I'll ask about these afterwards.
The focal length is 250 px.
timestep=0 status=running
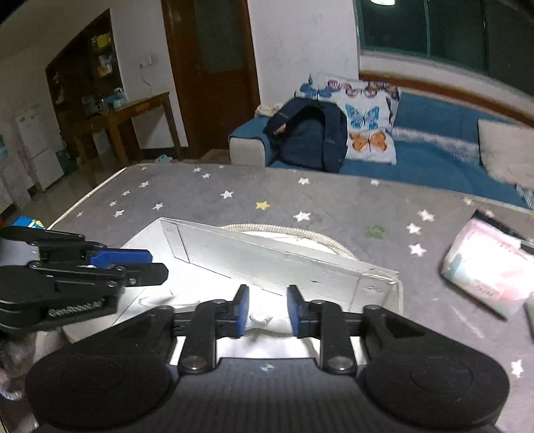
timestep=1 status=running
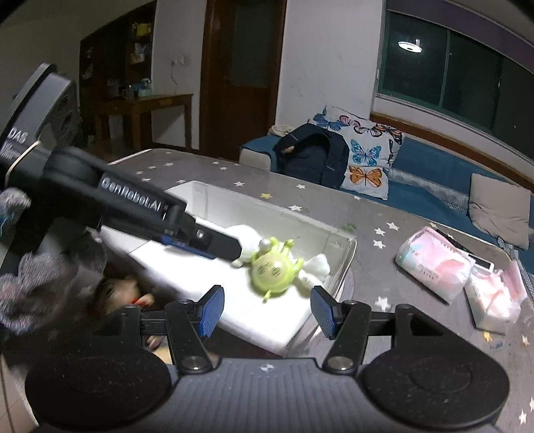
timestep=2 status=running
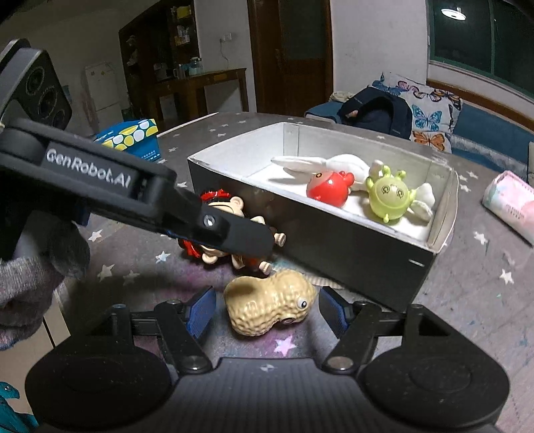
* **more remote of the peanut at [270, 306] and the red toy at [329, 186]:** red toy
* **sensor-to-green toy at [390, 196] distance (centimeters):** 25
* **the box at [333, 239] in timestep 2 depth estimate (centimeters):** 19
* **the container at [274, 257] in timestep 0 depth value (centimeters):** 24
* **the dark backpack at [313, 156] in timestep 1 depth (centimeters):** 133
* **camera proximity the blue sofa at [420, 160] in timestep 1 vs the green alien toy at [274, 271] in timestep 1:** green alien toy
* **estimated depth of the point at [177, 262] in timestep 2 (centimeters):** 25
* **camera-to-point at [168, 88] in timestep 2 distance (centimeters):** 199
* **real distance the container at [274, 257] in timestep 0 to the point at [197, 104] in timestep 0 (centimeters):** 253
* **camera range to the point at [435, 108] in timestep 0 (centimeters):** 125
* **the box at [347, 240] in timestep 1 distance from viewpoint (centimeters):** 31
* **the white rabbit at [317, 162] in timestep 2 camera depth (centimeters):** 32
